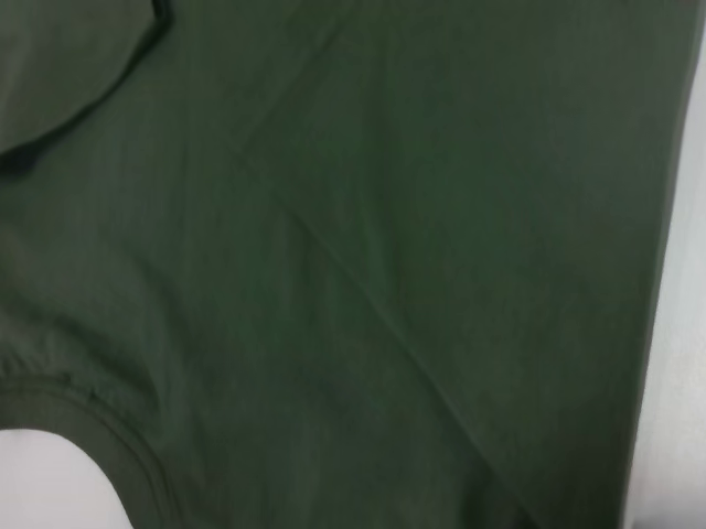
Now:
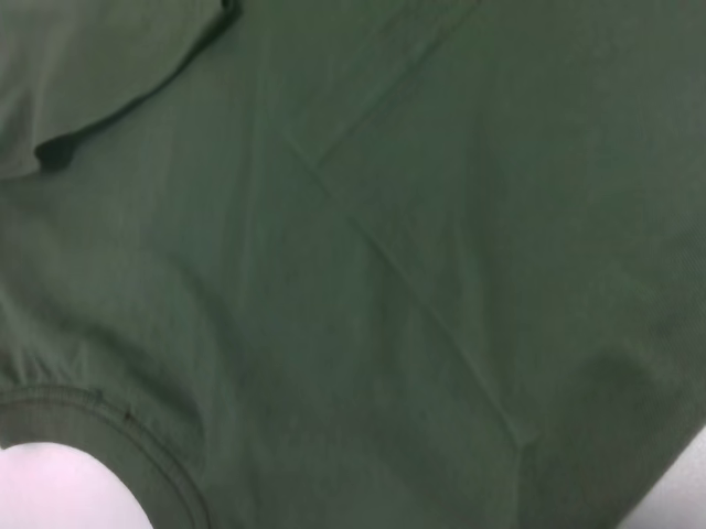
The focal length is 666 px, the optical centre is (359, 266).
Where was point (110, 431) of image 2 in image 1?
[78, 411]
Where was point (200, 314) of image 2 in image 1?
[150, 295]
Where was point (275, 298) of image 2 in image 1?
[213, 273]
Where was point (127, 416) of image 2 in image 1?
[92, 396]
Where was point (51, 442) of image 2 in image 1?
[25, 428]
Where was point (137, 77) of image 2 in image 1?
[87, 87]
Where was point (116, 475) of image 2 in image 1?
[84, 451]
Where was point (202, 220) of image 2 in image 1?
[148, 210]
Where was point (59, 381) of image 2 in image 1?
[31, 371]
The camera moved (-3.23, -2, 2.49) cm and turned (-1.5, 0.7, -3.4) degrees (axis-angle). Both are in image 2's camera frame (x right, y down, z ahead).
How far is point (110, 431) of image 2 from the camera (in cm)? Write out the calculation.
Match in image 1: (78, 411)
Lens distortion: small
With the camera's turn undone = (78, 411) rotated by (1.5, -0.7, 3.4) degrees = (62, 376)
Shift in y = 376 − 431 = -55 px
Pixels from centre = 376 − 266 = 110 px
Depth = (focal length × move down − pixels from centre × move ahead) / shift = (666 × (-2) − 110 × 2.49) / (-55) = (-1332 − 273.9) / (-55) = -1605.9 / (-55) = 29.2 cm
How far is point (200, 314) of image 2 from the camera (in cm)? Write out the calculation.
Match in image 1: (150, 295)
Lens distortion: small
With the camera's turn undone = (150, 295) rotated by (1.5, -0.7, 3.4) degrees = (140, 265)
Shift in x = 140 − 200 = -60 px
Pixels from centre = 140 − 359 = -219 px
Depth = (focal length × move right − pixels from centre × move ahead) / shift = (666 × (-3.23) − (-219) × 2.49) / (-60) = (-2151.18 − (-545.31)) / (-60) = -1605.87 / (-60) = 26.8 cm
